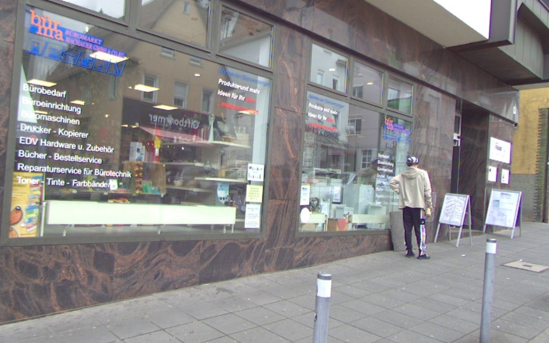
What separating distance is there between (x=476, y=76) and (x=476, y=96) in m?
0.42

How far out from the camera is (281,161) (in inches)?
244

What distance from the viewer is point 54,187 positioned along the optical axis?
13.0 feet

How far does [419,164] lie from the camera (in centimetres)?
825

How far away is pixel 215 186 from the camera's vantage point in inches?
255

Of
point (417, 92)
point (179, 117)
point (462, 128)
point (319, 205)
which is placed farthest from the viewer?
point (179, 117)

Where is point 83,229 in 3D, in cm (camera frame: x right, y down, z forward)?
(-206, 61, 459)

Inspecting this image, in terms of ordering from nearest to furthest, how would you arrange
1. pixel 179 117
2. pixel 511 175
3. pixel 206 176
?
pixel 206 176 → pixel 511 175 → pixel 179 117

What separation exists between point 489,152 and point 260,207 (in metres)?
8.06

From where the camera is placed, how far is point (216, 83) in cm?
1004

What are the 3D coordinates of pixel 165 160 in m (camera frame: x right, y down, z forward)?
(-1.76, -0.17, 7.04)

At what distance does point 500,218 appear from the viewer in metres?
11.6

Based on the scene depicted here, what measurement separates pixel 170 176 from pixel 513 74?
927cm

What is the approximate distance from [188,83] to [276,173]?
4940mm

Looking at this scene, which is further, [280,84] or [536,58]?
[536,58]

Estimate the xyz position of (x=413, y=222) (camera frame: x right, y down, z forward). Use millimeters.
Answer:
(2351, 840, 8065)

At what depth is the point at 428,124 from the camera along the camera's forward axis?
9.33 metres

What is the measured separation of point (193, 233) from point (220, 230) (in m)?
0.68

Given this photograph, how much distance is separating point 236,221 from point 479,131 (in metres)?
8.04

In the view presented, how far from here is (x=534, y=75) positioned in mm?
11870

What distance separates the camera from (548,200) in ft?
50.2

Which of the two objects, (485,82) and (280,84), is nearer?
(280,84)

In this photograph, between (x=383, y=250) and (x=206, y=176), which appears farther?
(x=383, y=250)
